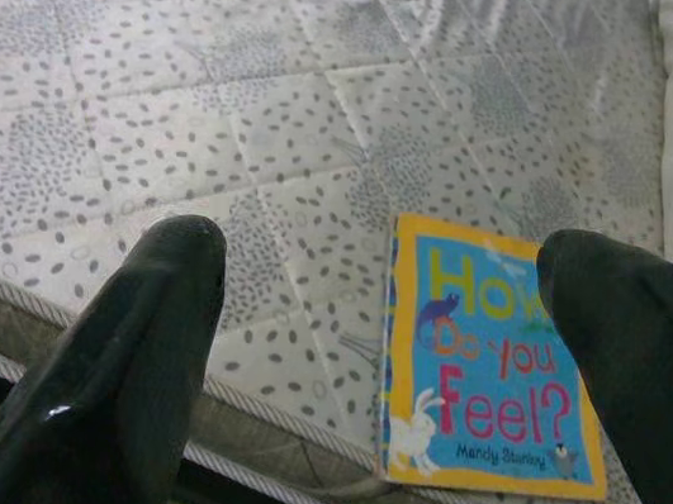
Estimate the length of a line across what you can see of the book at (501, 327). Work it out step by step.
Physical size ≈ 19.0 cm
Edges: (489, 490), (508, 237)
Size in pixels = √((508 − 489)² + (490 − 237)²) = 254 px
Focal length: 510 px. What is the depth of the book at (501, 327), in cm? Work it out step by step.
Depth = focal length × physical size / size in pixels = 510 × 19.0 / 254 = 38.1 cm
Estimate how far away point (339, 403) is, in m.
0.337
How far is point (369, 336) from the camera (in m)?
0.362
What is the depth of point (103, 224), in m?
0.347
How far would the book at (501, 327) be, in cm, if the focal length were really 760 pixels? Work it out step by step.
Depth = focal length × physical size / size in pixels = 760 × 19.0 / 254 = 56.9 cm
